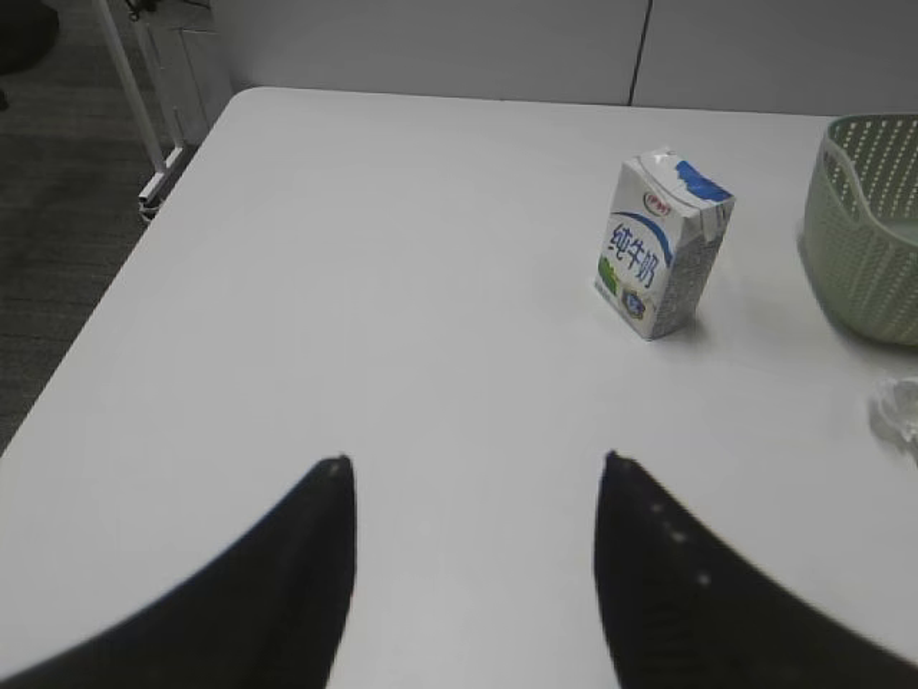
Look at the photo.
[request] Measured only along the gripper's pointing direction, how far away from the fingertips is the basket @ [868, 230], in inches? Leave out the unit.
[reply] 12.7
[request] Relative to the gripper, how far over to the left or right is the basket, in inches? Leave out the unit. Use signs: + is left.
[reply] -9.5
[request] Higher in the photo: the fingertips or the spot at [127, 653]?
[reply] the fingertips
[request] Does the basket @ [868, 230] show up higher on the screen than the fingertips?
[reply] yes
